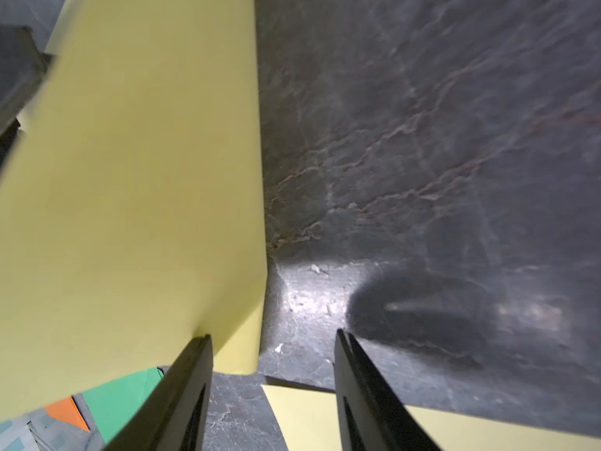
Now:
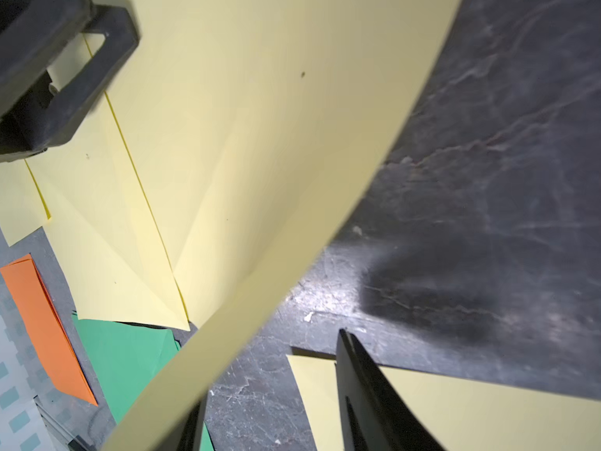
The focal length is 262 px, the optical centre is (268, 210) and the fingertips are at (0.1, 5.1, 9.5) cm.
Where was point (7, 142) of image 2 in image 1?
out of view
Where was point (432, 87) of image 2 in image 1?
[368, 140]
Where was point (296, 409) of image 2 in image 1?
[275, 435]
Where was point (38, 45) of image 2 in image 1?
out of view
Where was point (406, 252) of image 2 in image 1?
[360, 290]
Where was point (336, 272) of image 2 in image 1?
[300, 307]
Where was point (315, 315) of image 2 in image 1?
[284, 347]
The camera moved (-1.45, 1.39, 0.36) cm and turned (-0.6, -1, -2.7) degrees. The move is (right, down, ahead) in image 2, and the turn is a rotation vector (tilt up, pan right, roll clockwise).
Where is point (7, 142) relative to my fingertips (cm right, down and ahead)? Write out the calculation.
Same point in image 1: out of view, so can't triangulate
Estimated depth: about 13.2 cm
Right of the camera: about -13.2 cm
Down from the camera: about -3.1 cm
Offset = (right, down, depth) - fingertips = (-13.2, -3.1, 13.2) - (0.1, 5.1, 9.5) = (-13.3, -8.2, 3.7) cm
Between the fingers? no
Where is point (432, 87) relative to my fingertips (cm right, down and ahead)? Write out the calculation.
Same point in image 1: (368, 140)
Lens distortion: small
Without the rotation = (368, 140) rotated by (0.6, 1, 2.7) degrees = (377, 142)
Parallax in x = 377 - 432 = -55 px
Pixels from centre = 377 - 268 = 109 px
Depth = (focal length * move right - pixels from centre * move ahead) / parallax = (262 * (-1.45) - 109 * 0.36) / (-55) = (-379.9 - 39.24) / (-55) = -419.14 / (-55) = 7.6 cm
Right of the camera: about 4.8 cm
Down from the camera: about -3.3 cm
Offset = (right, down, depth) - fingertips = (4.8, -3.3, 7.6) - (0.1, 5.1, 9.5) = (4.7, -8.4, -1.9) cm
Between the fingers? no
